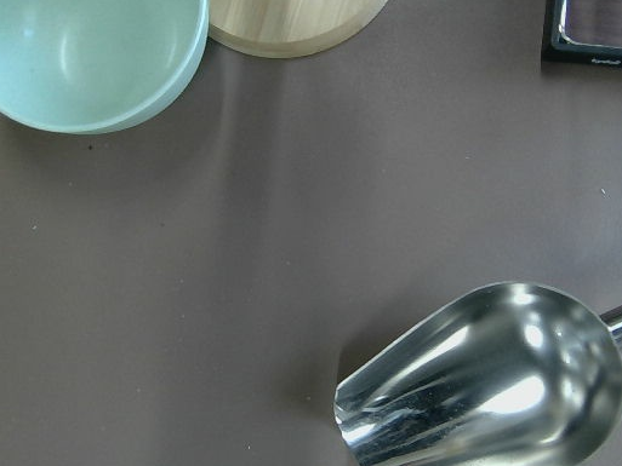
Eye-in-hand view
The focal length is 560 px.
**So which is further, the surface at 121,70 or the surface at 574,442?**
The surface at 121,70, I'd say.

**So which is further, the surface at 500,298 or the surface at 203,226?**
The surface at 203,226, I'd say.

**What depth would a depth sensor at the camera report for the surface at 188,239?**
I'd say 33.4 centimetres.

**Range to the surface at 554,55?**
Roughly 31.5 centimetres from the viewpoint.

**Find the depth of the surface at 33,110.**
I'd estimate 30.3 centimetres.

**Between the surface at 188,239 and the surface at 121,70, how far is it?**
The distance is about 10.9 centimetres.

